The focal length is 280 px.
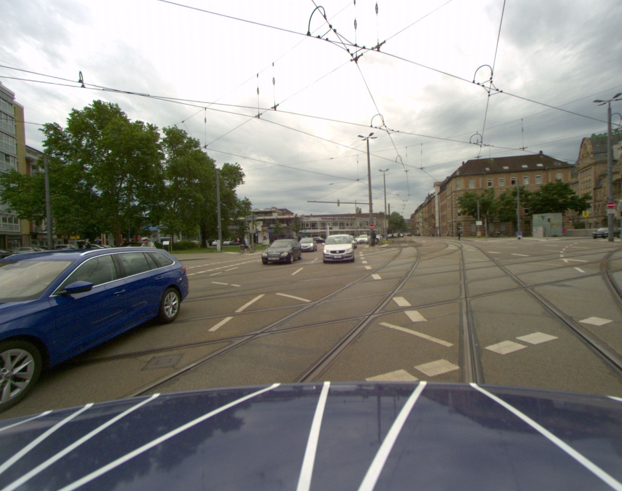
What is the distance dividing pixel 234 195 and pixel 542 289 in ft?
165

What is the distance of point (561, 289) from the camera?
275 inches

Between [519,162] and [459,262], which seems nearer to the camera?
[459,262]

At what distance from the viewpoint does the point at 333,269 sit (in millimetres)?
13720

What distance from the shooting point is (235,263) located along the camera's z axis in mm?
19312

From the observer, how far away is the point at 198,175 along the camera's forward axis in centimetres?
4337

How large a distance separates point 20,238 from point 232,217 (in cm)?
2974

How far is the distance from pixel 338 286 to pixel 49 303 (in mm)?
6788

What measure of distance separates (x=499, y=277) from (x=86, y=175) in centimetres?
4547

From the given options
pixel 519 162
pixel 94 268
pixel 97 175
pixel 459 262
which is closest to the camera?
pixel 94 268

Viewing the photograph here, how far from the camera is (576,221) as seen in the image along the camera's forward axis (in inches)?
2665

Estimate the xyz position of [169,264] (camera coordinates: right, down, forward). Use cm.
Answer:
(-289, 39, 605)

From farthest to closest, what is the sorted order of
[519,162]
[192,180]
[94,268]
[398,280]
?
[519,162] > [192,180] > [398,280] > [94,268]

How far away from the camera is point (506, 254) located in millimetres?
16346

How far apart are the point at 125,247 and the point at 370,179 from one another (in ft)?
116

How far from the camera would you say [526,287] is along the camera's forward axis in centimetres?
757

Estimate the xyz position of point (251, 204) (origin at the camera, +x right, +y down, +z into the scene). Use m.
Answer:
(-11.88, -8.42, 58.83)

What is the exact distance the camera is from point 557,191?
53553 mm

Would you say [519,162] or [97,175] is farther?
[519,162]

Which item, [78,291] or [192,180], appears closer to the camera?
[78,291]

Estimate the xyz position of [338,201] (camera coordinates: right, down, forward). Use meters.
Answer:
(3.70, -5.65, 36.25)

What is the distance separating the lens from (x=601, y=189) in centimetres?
6894

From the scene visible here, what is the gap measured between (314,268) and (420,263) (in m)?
5.33
